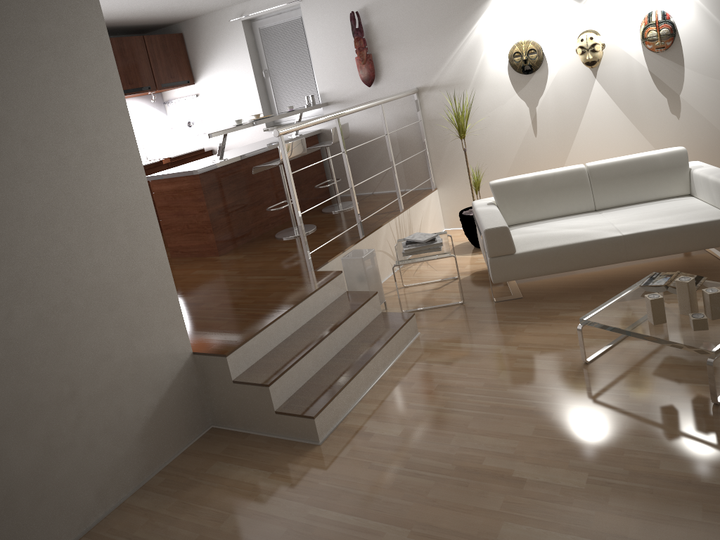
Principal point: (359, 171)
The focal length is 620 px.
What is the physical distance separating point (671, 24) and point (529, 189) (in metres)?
1.80

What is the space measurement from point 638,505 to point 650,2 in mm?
3985

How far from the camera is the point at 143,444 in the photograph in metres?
3.09

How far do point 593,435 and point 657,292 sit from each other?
104 centimetres

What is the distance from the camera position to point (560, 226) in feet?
14.5

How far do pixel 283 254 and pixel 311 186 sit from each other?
5.57 ft

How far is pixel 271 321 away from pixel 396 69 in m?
3.38

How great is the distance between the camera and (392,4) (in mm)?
6103

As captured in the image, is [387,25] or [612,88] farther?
[387,25]

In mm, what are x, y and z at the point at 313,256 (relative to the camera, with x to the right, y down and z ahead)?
(-364, 660, 4793)

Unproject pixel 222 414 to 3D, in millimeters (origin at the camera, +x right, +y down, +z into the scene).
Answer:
(-762, 1346, 3412)

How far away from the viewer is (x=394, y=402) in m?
3.32

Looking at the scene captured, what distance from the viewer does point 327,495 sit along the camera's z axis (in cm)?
269

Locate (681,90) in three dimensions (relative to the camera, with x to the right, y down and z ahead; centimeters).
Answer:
(263, -66, 503)

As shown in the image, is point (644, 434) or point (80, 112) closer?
point (644, 434)

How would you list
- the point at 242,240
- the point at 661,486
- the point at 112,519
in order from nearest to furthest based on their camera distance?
the point at 661,486
the point at 112,519
the point at 242,240

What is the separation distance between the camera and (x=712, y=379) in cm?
272

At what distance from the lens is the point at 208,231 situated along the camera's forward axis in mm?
5392

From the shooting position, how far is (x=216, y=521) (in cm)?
268

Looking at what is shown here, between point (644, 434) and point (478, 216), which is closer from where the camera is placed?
point (644, 434)

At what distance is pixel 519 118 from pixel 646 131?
1090 millimetres

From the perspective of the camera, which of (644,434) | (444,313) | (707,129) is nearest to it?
(644,434)

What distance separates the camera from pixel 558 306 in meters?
4.07
